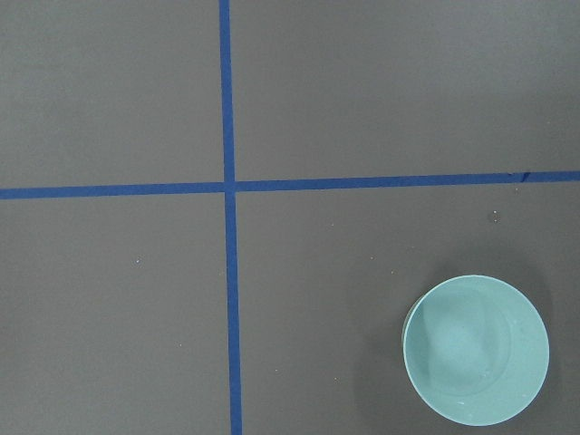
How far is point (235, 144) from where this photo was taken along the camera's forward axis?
0.402m

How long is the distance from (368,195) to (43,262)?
1.017 feet

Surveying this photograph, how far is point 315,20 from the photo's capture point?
16.36 inches

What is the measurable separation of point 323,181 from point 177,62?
0.603ft

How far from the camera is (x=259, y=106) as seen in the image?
1.333 ft

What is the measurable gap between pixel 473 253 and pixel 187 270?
269mm

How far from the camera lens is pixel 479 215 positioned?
0.400 m

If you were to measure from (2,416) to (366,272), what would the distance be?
355 mm

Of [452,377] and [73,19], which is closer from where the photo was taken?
[452,377]

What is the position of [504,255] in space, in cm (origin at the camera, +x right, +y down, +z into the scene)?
(20.3, 3.4, 39.8)

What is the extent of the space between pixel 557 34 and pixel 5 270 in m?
0.581

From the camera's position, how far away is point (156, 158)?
400 millimetres

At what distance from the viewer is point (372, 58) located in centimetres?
41.3

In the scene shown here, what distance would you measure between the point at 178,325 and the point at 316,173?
0.191 metres

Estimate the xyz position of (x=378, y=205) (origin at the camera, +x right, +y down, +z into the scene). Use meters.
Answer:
(0.084, -0.013, 0.399)

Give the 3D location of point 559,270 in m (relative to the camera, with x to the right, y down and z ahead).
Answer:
(0.255, 0.049, 0.397)

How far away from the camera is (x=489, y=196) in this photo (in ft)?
1.320

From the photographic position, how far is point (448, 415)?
362mm

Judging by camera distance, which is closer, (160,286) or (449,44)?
(160,286)

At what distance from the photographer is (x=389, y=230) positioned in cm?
39.7
